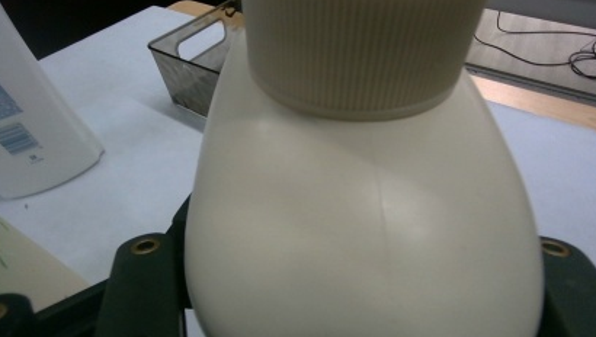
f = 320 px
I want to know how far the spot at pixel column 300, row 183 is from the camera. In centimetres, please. 6 centimetres
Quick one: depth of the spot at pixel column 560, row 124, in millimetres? 353 millimetres
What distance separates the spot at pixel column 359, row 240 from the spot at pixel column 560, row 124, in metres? 0.41 metres
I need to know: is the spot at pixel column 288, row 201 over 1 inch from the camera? Yes
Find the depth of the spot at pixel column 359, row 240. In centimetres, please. 6 centimetres
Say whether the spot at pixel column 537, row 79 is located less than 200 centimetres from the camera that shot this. Yes
